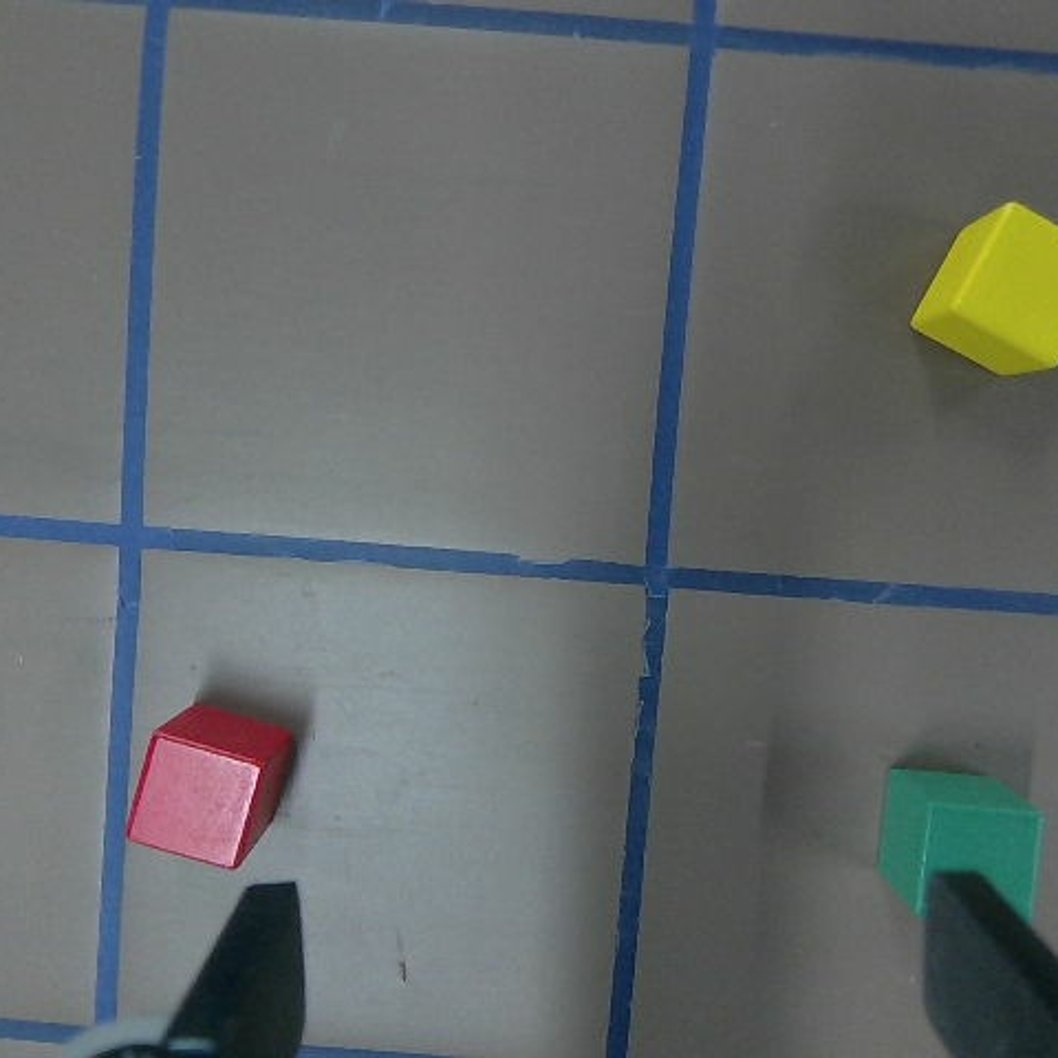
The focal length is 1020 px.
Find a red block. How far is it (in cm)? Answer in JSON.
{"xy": [214, 776], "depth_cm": 42.2}
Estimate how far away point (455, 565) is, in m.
0.463
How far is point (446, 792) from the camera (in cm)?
47.1
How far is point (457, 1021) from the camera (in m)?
0.479
